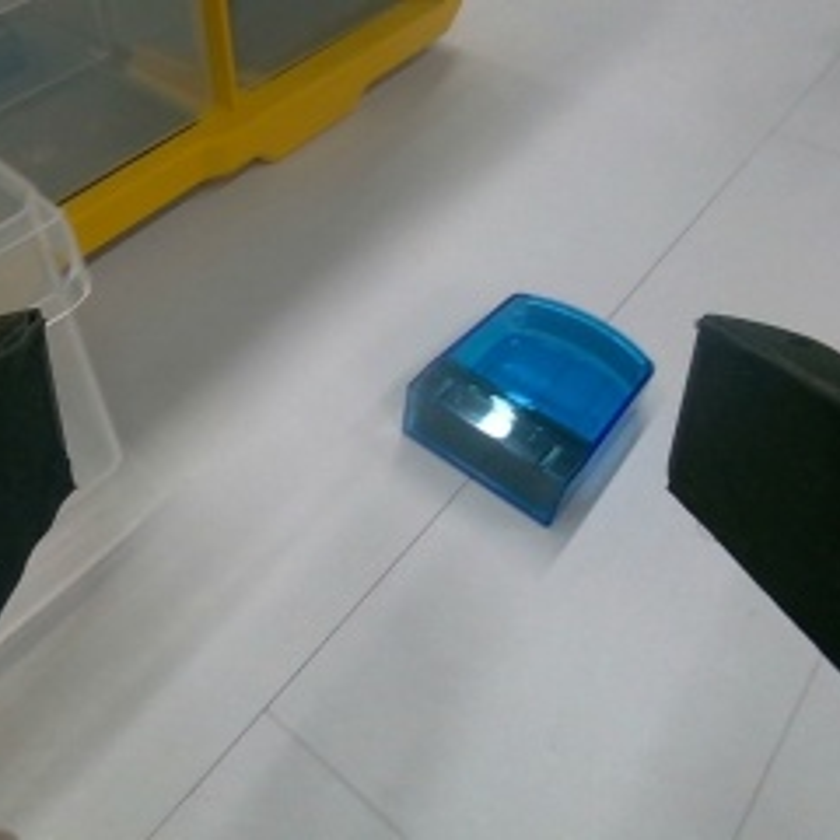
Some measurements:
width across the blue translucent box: 1.9 inches
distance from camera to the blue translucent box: 7.9 inches
